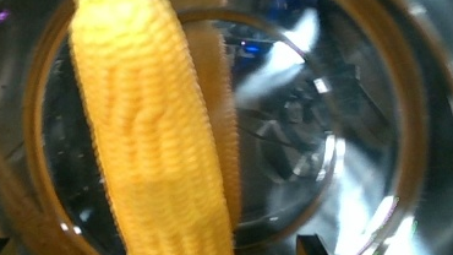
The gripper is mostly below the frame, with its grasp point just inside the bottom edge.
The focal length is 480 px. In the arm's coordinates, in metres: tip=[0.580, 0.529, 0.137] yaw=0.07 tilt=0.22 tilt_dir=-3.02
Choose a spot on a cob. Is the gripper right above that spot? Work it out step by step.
Cob: at (145, 110)
Where the gripper would land: (166, 230)
Error right in the image ≈ -0.004 m
Error up in the image ≈ 0.046 m
Image right, in the arm's axes = (cos(yaw), sin(yaw)) = (cos(0.07), sin(0.07)) = (0.998, 0.070)
Image up, in the arm's axes = (-sin(yaw), cos(yaw)) = (-0.070, 0.998)
Move = error right · image right + error up · image up = -0.004 · (0.998, 0.070) + 0.046 · (-0.070, 0.998) = (-0.007, 0.046) m
Goal = tip + move = (0.580, 0.529) + (-0.007, 0.046) = (0.573, 0.575) m
Distance to move = √((-0.007)² + 0.046²) = 0.047 m
Lined up (within 0.02 m)? 0.047 ≥ 0.02, so no
